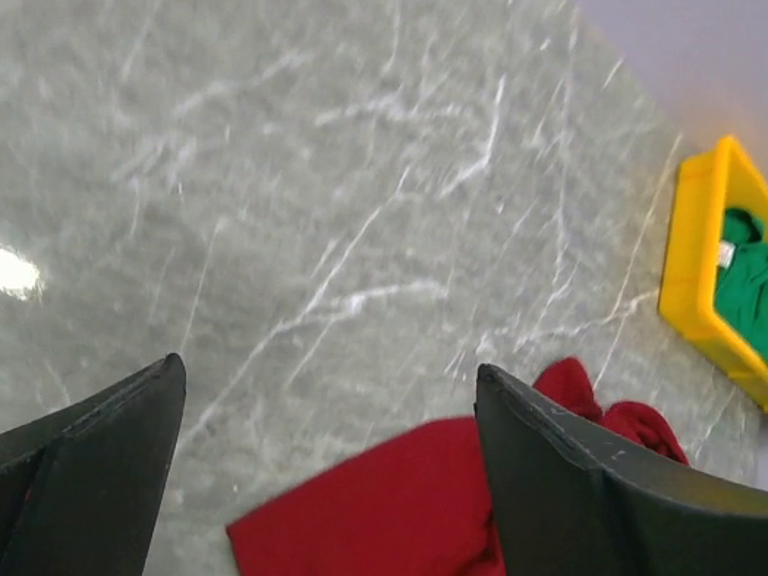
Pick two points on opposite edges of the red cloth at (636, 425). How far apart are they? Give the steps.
Actual size ≈ 15.3 cm
Endpoints: (547, 369), (687, 458)
Apparent size = √((687 - 547)² + (458 - 369)²) = 166 px
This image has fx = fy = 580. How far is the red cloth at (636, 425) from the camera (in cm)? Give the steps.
Distance = focal length · actual size / apparent size = 580 · 15.3 / 166 = 53.5 cm
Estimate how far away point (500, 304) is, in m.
0.500
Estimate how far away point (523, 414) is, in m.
0.109
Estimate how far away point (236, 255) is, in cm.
35.9
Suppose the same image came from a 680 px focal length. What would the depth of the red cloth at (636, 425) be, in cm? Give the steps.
Distance = focal length · actual size / apparent size = 680 · 15.3 / 166 = 62.7 cm
